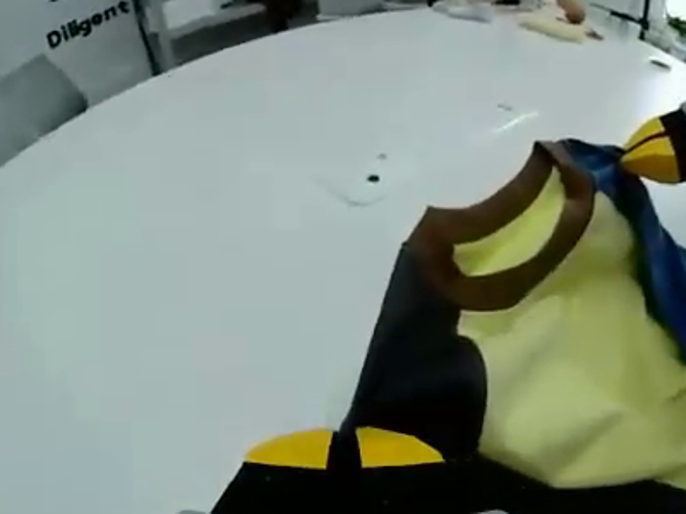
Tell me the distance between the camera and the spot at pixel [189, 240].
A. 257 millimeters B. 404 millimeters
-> A
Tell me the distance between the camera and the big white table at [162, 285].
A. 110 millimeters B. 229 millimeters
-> B
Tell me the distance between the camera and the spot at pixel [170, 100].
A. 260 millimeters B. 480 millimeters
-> B
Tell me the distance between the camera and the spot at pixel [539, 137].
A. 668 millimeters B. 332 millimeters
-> B
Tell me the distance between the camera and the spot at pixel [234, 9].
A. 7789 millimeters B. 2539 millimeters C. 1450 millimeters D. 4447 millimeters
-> C
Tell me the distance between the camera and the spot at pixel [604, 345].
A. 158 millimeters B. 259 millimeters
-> A
